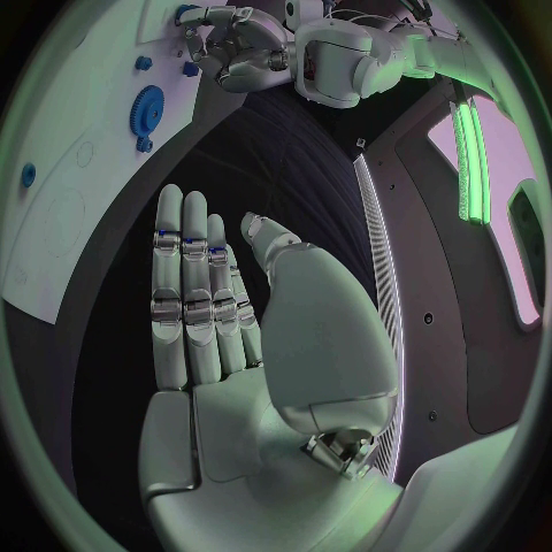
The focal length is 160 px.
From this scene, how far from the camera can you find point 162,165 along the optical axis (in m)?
0.257

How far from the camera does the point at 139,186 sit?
0.209 m

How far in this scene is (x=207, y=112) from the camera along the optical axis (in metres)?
0.312

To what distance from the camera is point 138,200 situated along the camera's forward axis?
22.6cm

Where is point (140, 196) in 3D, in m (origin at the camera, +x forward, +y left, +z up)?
(0.227, 0.260, 0.127)

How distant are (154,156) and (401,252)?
191.7 cm

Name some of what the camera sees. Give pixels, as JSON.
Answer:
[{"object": "gear", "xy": [146, 110]}, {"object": "board", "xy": [58, 217]}]

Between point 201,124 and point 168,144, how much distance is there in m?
0.155

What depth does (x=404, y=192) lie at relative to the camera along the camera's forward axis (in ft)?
4.626

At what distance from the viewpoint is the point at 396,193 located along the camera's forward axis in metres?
1.523

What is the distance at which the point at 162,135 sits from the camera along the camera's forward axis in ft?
0.645

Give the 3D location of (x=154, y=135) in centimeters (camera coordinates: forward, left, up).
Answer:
(17.4, 19.7, 19.0)

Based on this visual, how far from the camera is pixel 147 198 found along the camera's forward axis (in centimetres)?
26.1
